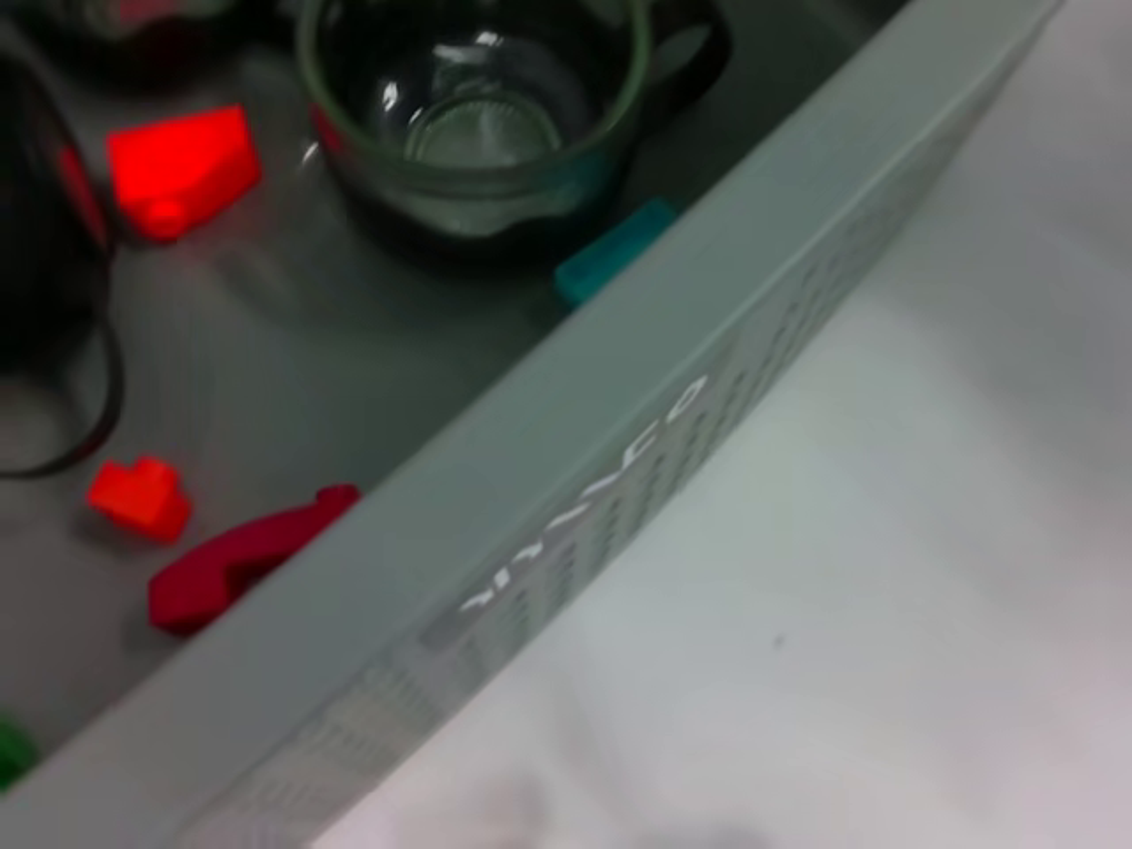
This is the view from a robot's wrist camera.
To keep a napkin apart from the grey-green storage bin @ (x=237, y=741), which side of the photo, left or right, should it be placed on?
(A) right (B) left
A

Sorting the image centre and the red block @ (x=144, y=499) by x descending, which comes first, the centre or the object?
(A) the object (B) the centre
B

